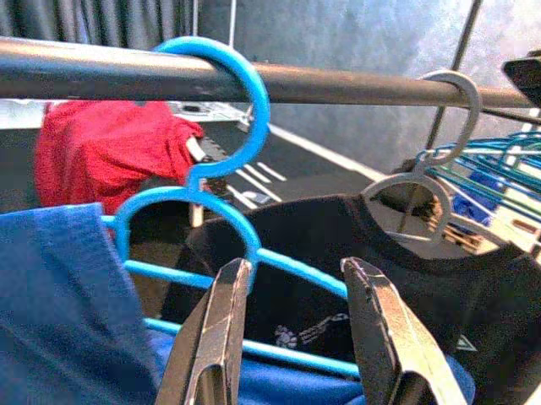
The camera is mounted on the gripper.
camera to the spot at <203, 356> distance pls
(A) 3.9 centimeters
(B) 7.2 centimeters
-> B
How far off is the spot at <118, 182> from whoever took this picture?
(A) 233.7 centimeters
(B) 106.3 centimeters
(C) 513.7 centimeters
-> B
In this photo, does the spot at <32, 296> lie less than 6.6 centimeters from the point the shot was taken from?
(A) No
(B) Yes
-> A
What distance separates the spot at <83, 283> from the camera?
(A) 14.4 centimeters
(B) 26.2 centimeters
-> A
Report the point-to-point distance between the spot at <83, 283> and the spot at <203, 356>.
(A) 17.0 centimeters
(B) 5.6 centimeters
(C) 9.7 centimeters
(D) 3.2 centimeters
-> C
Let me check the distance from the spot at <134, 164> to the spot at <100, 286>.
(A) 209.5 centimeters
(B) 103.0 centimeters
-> B
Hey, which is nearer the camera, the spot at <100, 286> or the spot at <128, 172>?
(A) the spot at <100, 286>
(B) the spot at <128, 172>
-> A
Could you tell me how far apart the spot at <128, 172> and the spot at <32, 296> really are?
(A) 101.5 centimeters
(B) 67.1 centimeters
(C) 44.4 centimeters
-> A
